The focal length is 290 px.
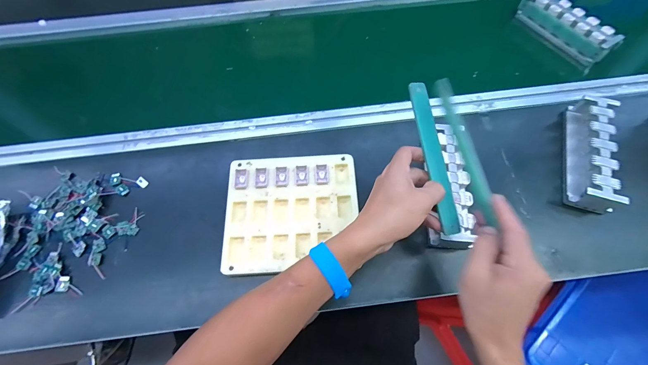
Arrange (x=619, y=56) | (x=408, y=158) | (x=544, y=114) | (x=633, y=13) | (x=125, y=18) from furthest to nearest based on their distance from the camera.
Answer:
(x=619, y=56) → (x=633, y=13) → (x=125, y=18) → (x=544, y=114) → (x=408, y=158)

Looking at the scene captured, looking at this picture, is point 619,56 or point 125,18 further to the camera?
point 619,56

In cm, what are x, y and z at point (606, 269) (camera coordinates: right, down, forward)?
(39.7, 12.2, 40.5)

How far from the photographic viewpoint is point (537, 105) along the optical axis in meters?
0.533

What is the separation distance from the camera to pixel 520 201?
1.487 feet

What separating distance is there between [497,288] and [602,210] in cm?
31.3

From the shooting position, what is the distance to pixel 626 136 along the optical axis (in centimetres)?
51.2

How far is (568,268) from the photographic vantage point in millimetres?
409

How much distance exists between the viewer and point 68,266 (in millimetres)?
432

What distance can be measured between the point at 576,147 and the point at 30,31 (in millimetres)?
1170

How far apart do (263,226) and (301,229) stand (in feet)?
0.187

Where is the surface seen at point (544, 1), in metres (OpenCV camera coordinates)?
(0.467, -0.383, 0.608)

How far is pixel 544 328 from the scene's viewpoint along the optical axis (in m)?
0.542

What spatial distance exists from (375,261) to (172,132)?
423 mm

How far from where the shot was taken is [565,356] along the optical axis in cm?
57.7

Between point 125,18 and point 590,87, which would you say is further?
point 125,18

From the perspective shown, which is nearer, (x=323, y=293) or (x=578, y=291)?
(x=323, y=293)

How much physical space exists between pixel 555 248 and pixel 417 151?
0.267 metres

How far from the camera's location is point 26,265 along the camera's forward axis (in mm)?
435

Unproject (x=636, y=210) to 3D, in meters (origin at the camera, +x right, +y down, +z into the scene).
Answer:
(0.490, 0.044, 0.451)

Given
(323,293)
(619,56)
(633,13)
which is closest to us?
(323,293)

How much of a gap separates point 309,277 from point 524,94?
0.542 meters

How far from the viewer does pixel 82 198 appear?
462mm
